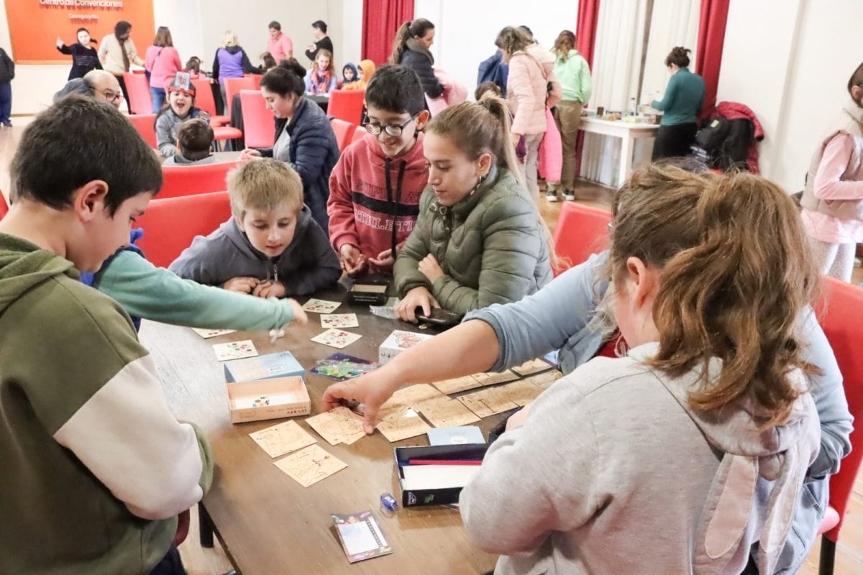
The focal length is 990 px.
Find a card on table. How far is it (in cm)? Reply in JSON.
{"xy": [310, 465], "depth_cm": 153.4}
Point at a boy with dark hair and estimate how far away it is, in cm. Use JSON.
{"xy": [380, 174], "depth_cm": 249.4}
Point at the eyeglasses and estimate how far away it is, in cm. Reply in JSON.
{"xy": [388, 128], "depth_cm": 239.7}
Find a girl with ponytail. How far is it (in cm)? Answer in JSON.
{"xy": [471, 219], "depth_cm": 208.1}
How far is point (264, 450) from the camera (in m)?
1.566
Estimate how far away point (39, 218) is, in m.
1.390
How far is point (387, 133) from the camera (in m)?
2.401
